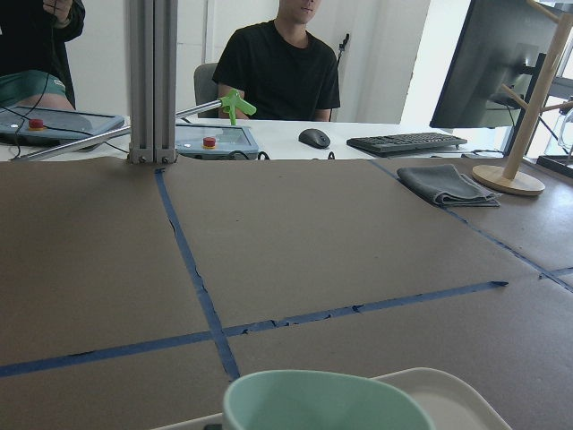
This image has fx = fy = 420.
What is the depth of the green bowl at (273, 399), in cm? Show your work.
True size ≈ 7.9 cm
Edge pixels: (224, 399), (413, 399)
Size in the image = 413 − 224 = 189 px
Depth = focal length × true size / size in the image = 420 × 7.9 / 189 = 17.6 cm
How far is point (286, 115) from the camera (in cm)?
165.8
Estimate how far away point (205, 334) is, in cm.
32.5
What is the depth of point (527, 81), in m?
1.137
